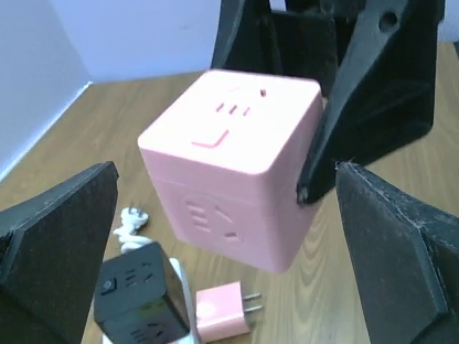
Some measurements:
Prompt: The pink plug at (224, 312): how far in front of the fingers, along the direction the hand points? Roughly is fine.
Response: Ignoring sideways offset, the pink plug at (224, 312) is ahead of the fingertips along the tool axis by 0.02 m.

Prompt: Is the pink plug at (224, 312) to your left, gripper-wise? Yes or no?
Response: Yes

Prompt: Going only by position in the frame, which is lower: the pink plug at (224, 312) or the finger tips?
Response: The pink plug at (224, 312) is lower in the frame.

